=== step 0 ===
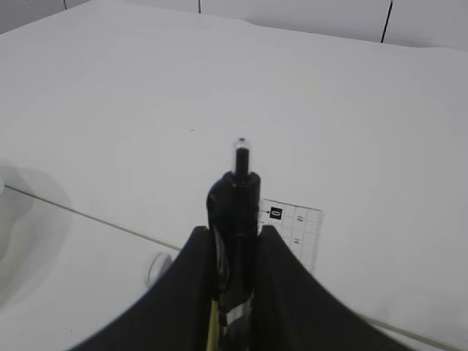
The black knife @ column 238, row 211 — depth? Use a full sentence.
The distance from the camera to the black knife @ column 238, row 211 comes out to 0.102 m.
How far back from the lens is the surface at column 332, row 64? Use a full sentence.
The camera is separated from the surface at column 332, row 64 by 0.599 m.
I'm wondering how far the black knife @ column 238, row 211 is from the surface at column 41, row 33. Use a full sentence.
The vector from the surface at column 41, row 33 to the black knife @ column 238, row 211 has a length of 0.779 m.
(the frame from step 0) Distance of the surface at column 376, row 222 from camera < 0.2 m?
No
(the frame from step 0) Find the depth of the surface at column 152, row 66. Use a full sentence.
The z-distance from the camera to the surface at column 152, row 66 is 0.601 m.
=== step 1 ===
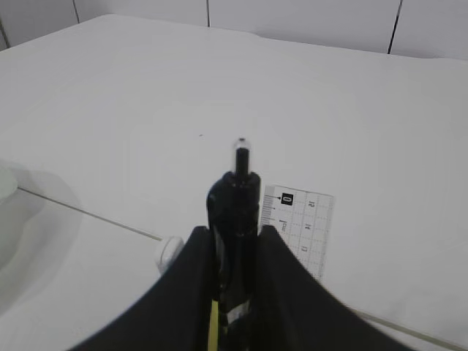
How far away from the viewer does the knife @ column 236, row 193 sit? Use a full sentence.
The knife @ column 236, row 193 appears at a camera distance of 0.101 m.
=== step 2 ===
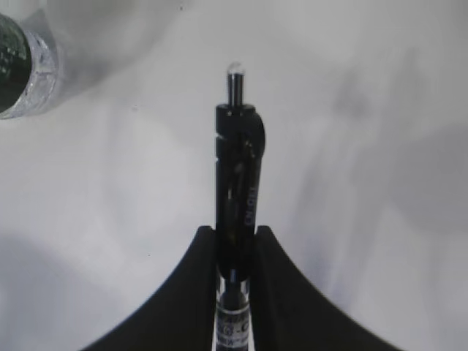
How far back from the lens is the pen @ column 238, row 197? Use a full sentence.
The pen @ column 238, row 197 is at a depth of 0.100 m.
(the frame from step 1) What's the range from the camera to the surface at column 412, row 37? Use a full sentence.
The estimated depth of the surface at column 412, row 37 from the camera is 0.665 m.
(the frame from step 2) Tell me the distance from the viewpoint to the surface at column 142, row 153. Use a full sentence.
The distance between the lens and the surface at column 142, row 153 is 0.234 m.
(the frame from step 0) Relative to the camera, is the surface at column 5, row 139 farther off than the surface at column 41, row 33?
No
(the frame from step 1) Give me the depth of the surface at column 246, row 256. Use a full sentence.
The surface at column 246, row 256 is at a depth of 0.106 m.
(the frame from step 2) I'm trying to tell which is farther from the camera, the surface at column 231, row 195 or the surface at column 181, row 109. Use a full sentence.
Of the surface at column 231, row 195 and the surface at column 181, row 109, the camera is farther from the surface at column 181, row 109.
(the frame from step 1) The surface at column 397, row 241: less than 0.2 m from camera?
No
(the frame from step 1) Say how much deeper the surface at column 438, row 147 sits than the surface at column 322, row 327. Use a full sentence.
The front-to-back separation from the surface at column 322, row 327 back to the surface at column 438, row 147 is 0.362 m.
